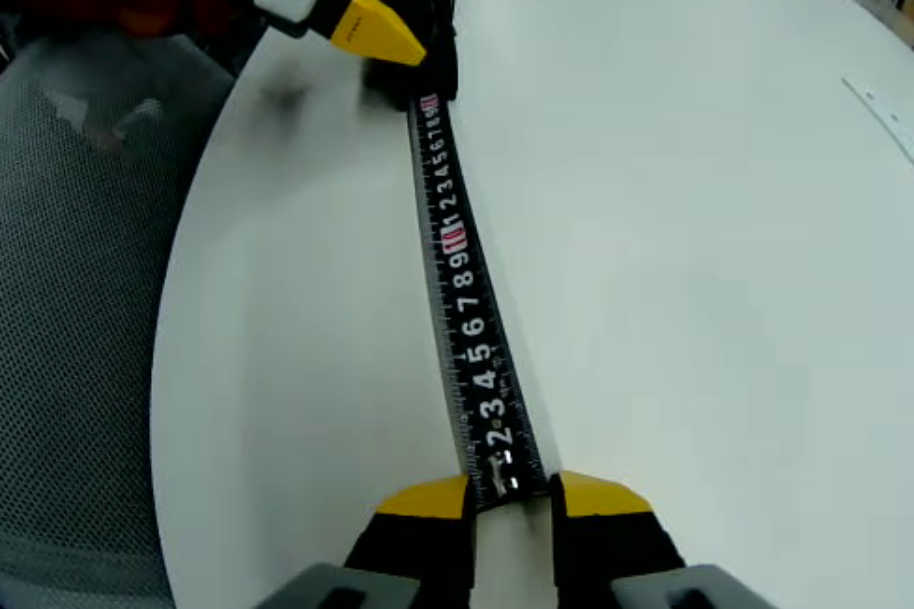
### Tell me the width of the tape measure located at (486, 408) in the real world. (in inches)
0.9

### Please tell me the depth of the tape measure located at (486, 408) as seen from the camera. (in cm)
12.4

